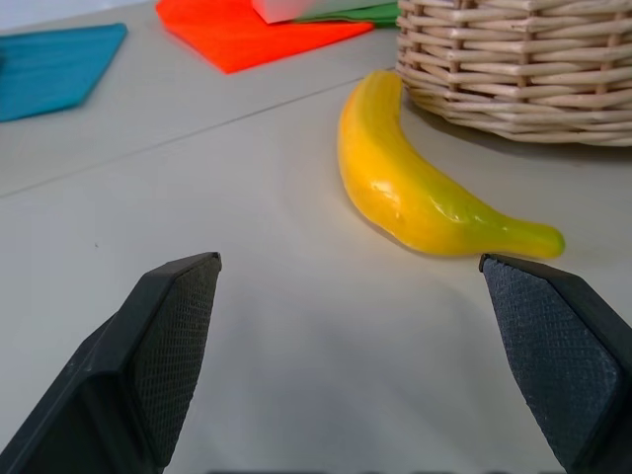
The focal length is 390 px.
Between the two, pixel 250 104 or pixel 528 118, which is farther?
pixel 250 104

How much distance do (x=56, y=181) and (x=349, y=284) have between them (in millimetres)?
183

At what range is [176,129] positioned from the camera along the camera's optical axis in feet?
0.83

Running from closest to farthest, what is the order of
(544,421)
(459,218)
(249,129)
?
1. (544,421)
2. (459,218)
3. (249,129)

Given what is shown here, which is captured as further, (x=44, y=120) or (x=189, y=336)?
(x=44, y=120)

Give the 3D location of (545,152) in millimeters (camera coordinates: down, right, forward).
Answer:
(-45, 118, 198)

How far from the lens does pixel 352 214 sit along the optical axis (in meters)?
0.17

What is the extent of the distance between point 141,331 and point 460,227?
0.378 feet

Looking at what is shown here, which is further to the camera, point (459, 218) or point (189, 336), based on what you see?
point (459, 218)

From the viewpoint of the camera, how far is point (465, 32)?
0.19 m

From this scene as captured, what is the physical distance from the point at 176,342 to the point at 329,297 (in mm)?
72

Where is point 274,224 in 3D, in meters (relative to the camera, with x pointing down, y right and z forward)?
(-0.007, -0.018, 0.173)

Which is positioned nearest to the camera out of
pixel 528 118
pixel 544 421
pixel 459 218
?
pixel 544 421

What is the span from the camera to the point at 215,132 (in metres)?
0.24

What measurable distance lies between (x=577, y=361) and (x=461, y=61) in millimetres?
178

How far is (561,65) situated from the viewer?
0.17 metres

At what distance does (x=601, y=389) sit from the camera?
60 mm

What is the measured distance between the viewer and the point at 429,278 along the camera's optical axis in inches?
5.59

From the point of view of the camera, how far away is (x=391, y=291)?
5.49 inches

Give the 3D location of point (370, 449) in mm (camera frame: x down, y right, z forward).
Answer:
(55, 14, 101)

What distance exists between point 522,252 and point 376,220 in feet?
0.18

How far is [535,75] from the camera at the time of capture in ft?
0.58

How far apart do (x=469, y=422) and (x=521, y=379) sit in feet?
0.08
